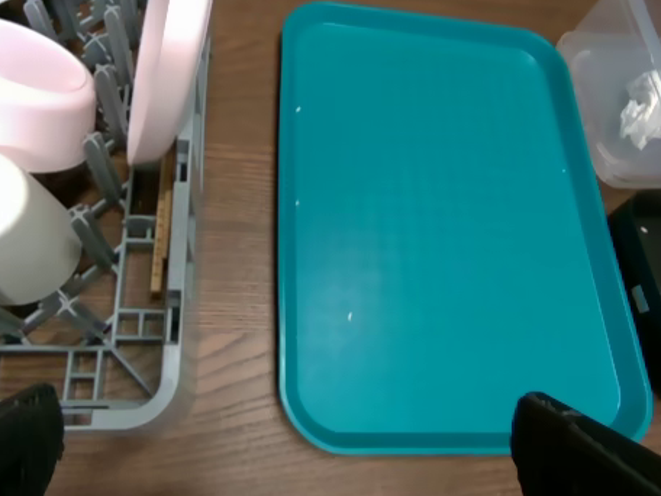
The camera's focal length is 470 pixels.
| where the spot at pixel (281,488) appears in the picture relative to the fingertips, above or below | Below |
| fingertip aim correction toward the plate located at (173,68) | Left: 0.06 metres, up: 0.05 metres |
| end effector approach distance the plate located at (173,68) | 0.18 metres |
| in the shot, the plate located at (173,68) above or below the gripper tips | Above |
